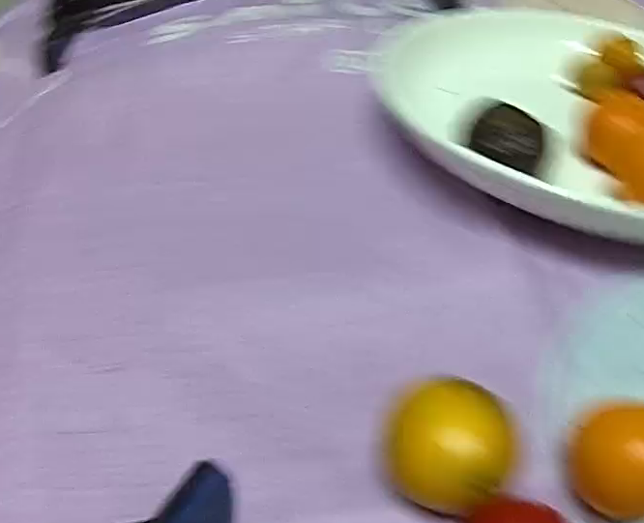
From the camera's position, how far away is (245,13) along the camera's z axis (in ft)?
1.52

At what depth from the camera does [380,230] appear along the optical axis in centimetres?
24.9

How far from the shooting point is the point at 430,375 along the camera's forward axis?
0.19 meters

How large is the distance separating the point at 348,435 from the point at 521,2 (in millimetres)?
437

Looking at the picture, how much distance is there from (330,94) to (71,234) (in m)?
0.17

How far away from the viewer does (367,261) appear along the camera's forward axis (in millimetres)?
235

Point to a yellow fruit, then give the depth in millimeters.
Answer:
[451, 445], 139 millimeters

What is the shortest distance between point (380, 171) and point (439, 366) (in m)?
0.12

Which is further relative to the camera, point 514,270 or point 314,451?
point 514,270

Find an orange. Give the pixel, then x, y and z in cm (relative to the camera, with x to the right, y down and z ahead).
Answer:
(629, 459), at (7.9, 5.2, 13.4)

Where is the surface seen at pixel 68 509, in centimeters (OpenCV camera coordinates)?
(-8.3, 7.3, 16.2)

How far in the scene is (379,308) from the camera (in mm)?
216

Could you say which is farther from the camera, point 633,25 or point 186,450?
point 633,25

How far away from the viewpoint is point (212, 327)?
21.4 centimetres

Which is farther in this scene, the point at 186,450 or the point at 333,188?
the point at 333,188

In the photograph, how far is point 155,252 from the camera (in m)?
0.25

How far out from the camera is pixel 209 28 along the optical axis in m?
0.44

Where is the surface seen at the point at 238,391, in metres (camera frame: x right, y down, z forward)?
(-0.029, 0.042, 0.193)

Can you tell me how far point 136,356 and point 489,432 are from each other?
0.13 metres
